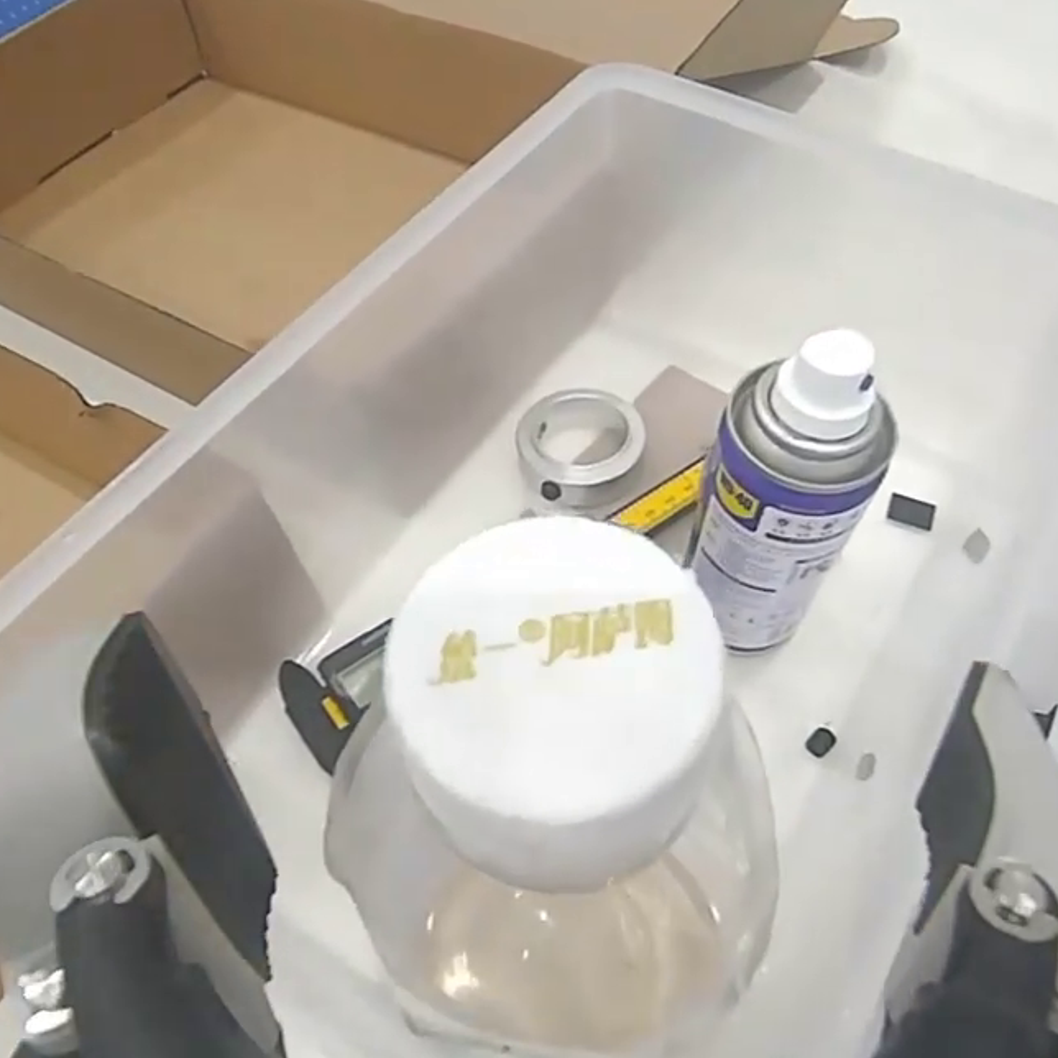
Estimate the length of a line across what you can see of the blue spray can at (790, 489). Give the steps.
Physical size ≈ 4.2 cm
Endpoints: (715, 445), (855, 527)
Apparent size = √((855 - 715)² + (527 - 445)²) = 162 px
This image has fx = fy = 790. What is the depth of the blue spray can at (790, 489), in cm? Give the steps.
Depth = focal length · physical size / apparent size = 790 · 4.2 / 162 = 20.5 cm
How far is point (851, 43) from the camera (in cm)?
45.4
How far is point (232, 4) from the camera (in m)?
0.41
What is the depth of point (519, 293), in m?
0.29
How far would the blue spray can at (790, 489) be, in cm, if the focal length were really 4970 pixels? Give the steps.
Depth = focal length · physical size / apparent size = 4970 · 4.2 / 162 = 128.9 cm
